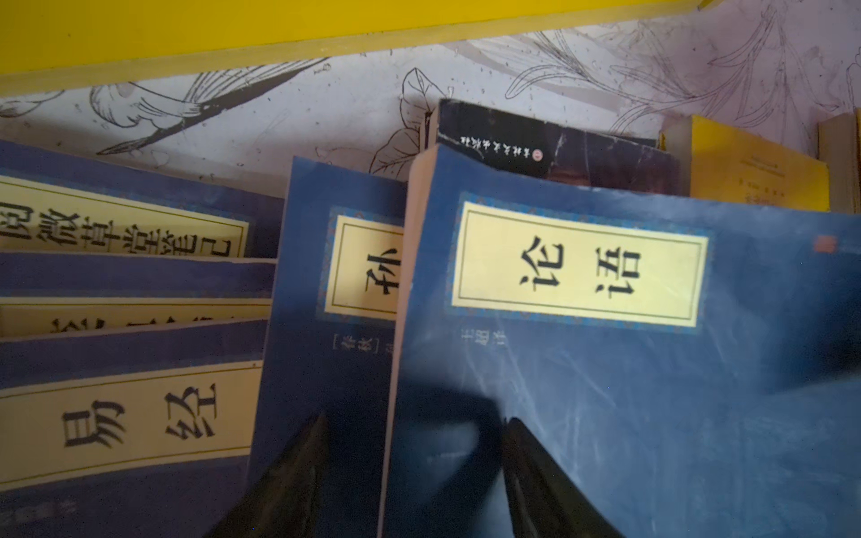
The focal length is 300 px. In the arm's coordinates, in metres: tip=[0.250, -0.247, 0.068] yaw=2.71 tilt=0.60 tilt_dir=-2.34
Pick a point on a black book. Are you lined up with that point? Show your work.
Black book: at (559, 149)
Where the gripper would land, going straight down: (411, 437)
Error right in the picture ≈ 0.084 m
Error up in the picture ≈ 0.110 m
Picture right, in the arm's axes = (cos(yaw), sin(yaw)) = (cos(2.71), sin(2.71)) = (-0.908, 0.418)
Picture up, in the arm's axes = (-sin(yaw), cos(yaw)) = (-0.418, -0.908)
Move = error right × picture right + error up × picture up = 0.084 × (-0.908, 0.418) + 0.110 × (-0.418, -0.908) = (-0.122, -0.065) m
Goal = tip + move = (0.250, -0.247) + (-0.122, -0.065) = (0.128, -0.312) m
Length of the move = √((-0.122)² + (-0.065)²) = 0.138 m
Lined up (within 0.02 m)? 0.138 ≥ 0.02, so no
